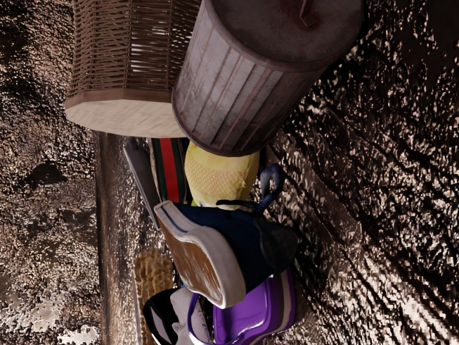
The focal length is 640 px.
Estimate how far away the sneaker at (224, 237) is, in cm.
72.7
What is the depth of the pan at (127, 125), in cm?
123.0
